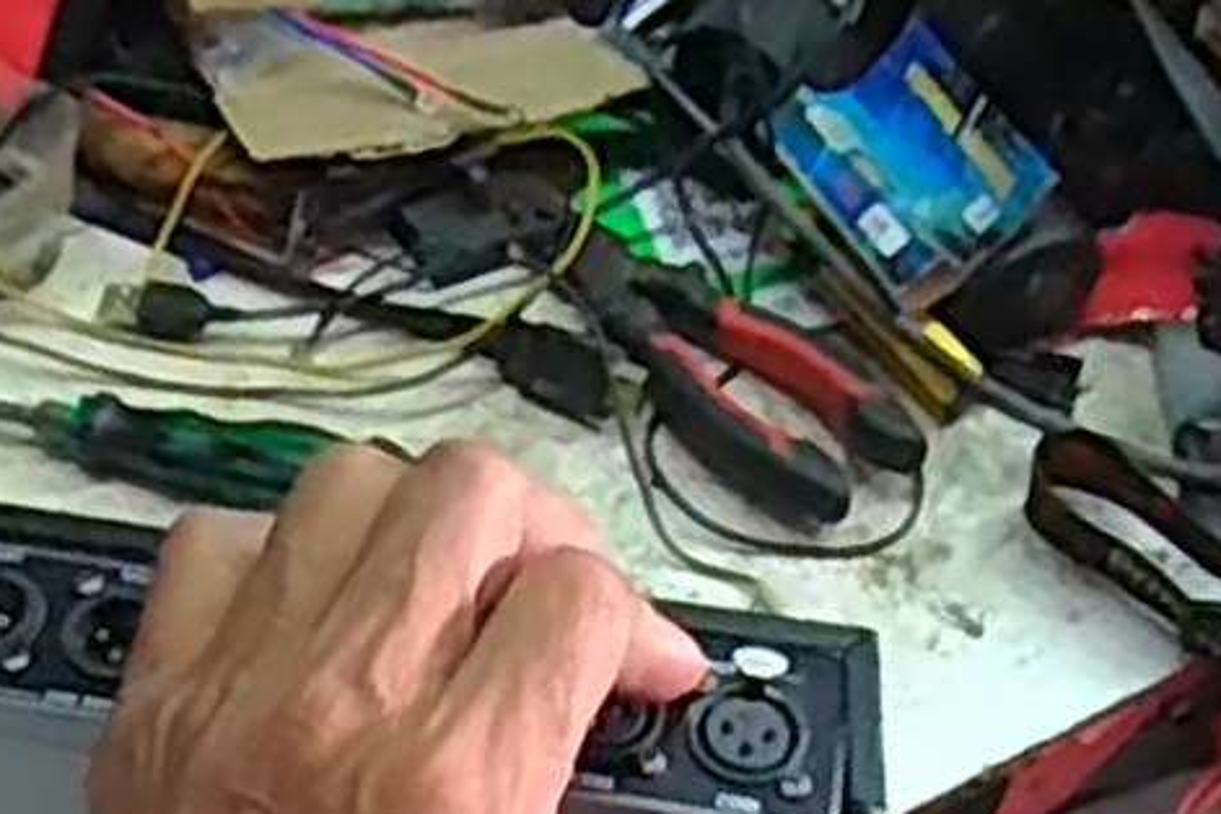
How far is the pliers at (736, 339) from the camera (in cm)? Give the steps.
Opposite edges: (594, 231), (915, 474)
Real size across the view ≈ 11.5 cm
Size in pixels = sqrt((915 - 594)^2 + (474 - 231)^2) = 403 px
Focal length ≈ 1960 px
Distance = focal length * real size / size in pixels = 1960 * 11.5 / 403 = 55.9 cm
